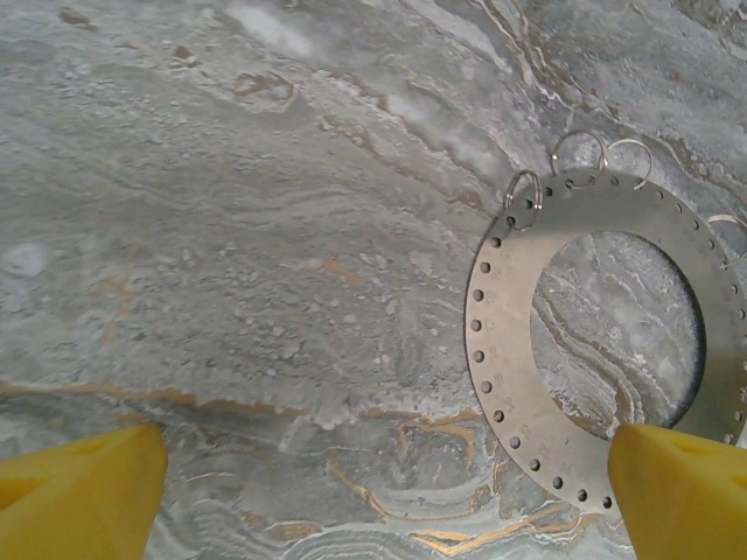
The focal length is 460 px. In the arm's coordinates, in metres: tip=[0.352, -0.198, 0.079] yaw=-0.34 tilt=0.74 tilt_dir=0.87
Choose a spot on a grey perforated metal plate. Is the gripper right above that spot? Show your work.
Grey perforated metal plate: pixel (562, 455)
Where the gripper would land: (329, 429)
Gap right in the image ≈ 0.089 m
Gap up in the image ≈ -0.012 m
Image right, in the arm's axes = (cos(yaw), sin(yaw)) = (cos(-0.34), sin(-0.34)) = (0.943, -0.333)
Image up, in the arm's axes = (-sin(yaw), cos(yaw)) = (0.333, 0.943)
Move = gap right × image right + gap up × image up = 0.089 × (0.943, -0.333) + (-0.012) × (0.333, 0.943) = (0.080, -0.041) m
New position = tip + move = (0.352, -0.198) + (0.080, -0.041) = (0.432, -0.239) m
Length of the move = √(0.080² + (-0.041)²) = 0.090 m
Lined up (within 0.02 m)? 0.090 ≥ 0.02, so no
